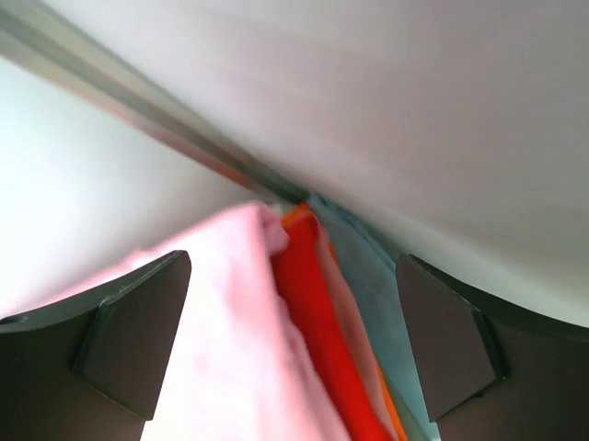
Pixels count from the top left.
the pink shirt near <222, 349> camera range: 10.1 inches
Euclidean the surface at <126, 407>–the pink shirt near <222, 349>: 6.5 inches
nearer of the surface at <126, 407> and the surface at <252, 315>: the surface at <126, 407>
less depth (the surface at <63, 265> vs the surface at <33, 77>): the surface at <33, 77>
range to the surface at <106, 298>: 3.7 inches
